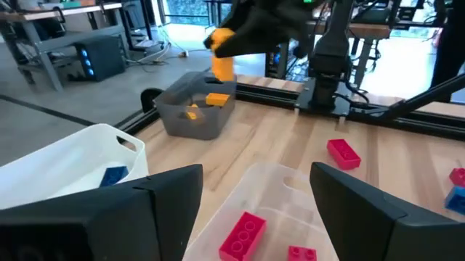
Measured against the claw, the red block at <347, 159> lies right.
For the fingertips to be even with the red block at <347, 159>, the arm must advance 11.1 in.
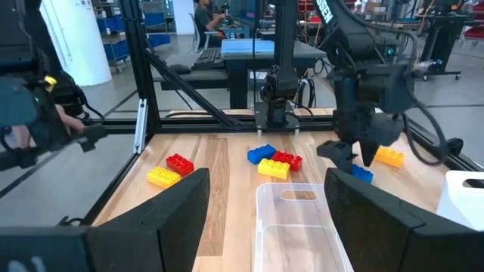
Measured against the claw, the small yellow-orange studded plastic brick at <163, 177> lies left.
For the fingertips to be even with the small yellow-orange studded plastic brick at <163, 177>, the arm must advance 13.6 in.
